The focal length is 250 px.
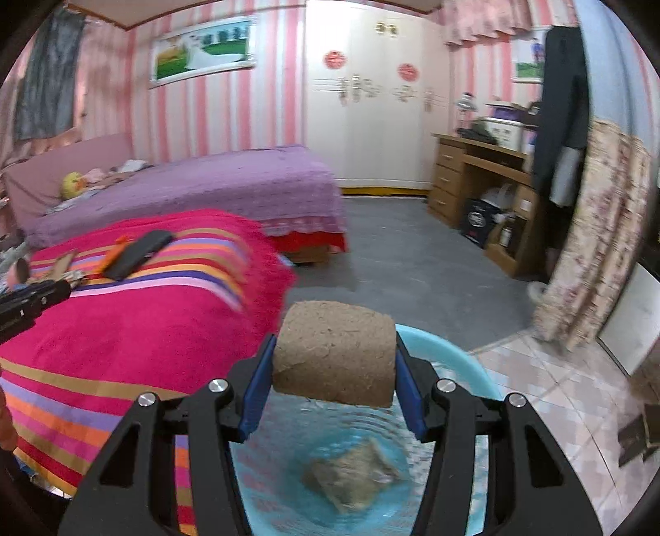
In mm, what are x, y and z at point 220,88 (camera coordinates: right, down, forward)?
(-1248, -2067, 2123)

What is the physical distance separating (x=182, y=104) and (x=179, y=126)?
28.1 centimetres

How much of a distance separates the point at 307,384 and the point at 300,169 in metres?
1.113

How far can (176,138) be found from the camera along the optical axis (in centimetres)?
230.5

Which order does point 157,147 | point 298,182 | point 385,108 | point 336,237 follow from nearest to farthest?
1. point 298,182
2. point 336,237
3. point 385,108
4. point 157,147

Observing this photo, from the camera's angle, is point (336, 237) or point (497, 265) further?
point (497, 265)

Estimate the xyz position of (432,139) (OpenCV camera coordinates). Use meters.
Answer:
(1.086, -1.398, 2.305)

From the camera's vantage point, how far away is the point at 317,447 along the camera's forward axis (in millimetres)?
307

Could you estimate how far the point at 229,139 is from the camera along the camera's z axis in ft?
8.150

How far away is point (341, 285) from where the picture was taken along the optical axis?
1.194m

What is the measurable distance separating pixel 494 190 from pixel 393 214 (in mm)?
880

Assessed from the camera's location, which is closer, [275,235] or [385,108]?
[275,235]

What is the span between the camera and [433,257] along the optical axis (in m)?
1.453

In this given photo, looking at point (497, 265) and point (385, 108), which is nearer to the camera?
point (497, 265)

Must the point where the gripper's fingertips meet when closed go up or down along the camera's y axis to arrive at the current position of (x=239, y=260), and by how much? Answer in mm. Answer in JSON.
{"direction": "up", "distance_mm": 54}

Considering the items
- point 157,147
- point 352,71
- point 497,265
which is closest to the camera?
point 497,265

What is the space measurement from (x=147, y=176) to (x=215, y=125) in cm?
124.8

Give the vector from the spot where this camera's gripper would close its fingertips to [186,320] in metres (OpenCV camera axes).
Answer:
(-0.167, 0.021, 0.127)

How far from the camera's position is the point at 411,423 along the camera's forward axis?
72mm

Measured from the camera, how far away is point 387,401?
0.325 ft

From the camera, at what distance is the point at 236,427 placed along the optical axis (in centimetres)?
6.0

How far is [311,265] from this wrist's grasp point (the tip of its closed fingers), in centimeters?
121.4

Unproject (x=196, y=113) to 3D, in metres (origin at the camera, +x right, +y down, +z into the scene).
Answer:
(-1.542, -1.816, 2.214)

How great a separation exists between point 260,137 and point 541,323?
118.70 inches

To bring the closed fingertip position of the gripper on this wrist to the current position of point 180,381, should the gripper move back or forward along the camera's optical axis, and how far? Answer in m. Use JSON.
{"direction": "forward", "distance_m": 0.063}

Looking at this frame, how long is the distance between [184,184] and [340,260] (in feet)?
2.980

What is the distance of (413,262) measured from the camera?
1387 millimetres
